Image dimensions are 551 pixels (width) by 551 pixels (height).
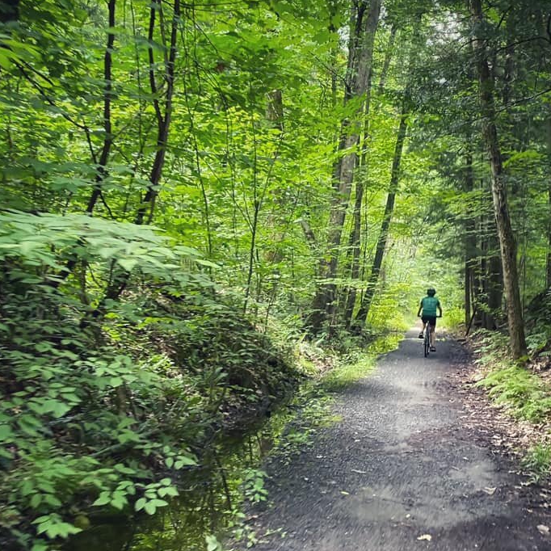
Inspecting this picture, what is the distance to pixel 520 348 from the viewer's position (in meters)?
9.41

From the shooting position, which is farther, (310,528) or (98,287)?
(98,287)

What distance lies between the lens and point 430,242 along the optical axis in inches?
862

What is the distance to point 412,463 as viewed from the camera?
5.26 m

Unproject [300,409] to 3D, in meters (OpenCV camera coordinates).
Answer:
(0.48, 2.43, 7.79)

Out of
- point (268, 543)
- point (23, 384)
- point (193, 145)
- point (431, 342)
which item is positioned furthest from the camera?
point (431, 342)

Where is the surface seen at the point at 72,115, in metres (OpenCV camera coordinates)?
(-2.00, -1.59, 4.47)

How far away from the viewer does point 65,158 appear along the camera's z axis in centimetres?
450

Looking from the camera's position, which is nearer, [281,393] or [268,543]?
[268,543]

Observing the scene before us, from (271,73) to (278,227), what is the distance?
4420 millimetres

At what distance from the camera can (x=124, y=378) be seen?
393 centimetres

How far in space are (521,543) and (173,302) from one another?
18.0 feet

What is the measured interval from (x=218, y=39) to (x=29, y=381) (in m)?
4.07

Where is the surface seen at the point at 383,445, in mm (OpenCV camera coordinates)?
(1514, 2377, 5903)

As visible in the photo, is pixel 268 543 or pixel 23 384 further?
pixel 23 384

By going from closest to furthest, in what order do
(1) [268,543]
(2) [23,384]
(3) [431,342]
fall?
(1) [268,543]
(2) [23,384]
(3) [431,342]

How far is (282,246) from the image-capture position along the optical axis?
361 inches

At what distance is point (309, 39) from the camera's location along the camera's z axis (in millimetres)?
4880

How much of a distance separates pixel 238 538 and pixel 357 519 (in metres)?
1.12

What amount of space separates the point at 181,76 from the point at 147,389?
150 inches

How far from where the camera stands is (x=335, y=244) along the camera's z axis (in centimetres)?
1312

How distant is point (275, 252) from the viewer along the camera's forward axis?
10590 millimetres

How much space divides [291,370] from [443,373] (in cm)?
415
